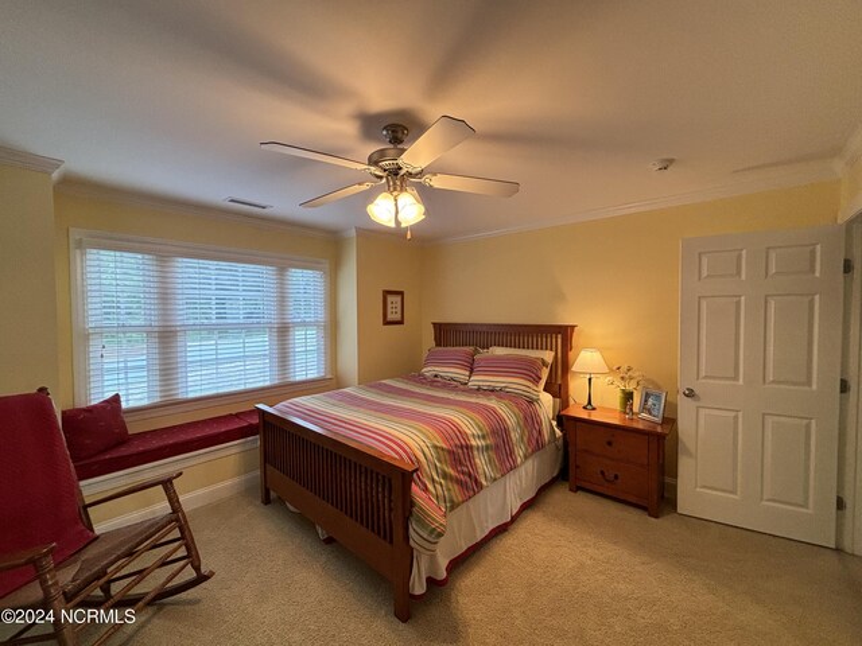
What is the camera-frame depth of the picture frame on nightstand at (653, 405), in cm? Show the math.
Edges: (655, 389), (649, 421)
Actual span across the line of sight: about 25.4 cm
Span in pixels = sqrt((655 - 649)^2 + (421 - 389)^2) = 33 px
Focal length: about 360 px
Distance = focal length * actual span / span in pixels = 360 * 25.4 / 33 = 277.1 cm
